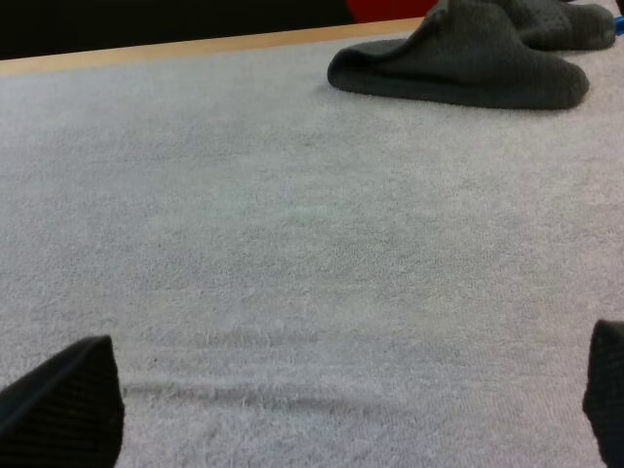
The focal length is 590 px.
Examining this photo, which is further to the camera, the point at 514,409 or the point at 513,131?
the point at 513,131

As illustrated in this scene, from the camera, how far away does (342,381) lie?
1.205 ft

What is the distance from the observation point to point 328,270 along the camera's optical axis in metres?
0.433

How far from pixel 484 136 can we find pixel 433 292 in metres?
0.172

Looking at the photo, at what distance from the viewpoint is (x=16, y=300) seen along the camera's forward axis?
480mm

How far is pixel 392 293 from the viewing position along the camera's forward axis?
1.335ft

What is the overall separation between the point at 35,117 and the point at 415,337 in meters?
0.534

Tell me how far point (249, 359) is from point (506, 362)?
16.2cm

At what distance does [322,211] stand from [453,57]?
0.619 feet

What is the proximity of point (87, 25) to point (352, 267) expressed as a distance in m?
0.808

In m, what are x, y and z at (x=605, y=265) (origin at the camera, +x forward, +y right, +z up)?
(0.390, 0.187, -0.015)

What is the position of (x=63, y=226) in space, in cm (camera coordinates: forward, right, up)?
(53.3, -22.8, 1.5)

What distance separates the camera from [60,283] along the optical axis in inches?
18.98

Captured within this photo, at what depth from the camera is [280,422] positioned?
356 mm

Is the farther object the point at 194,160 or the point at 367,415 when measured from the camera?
the point at 194,160

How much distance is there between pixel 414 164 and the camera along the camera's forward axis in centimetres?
49.7

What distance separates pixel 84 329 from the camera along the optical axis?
1.449 ft

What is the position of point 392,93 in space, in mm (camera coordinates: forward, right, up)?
(567, 70, 143)

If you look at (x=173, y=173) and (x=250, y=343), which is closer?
(x=250, y=343)

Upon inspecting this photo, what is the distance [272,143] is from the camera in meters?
0.558
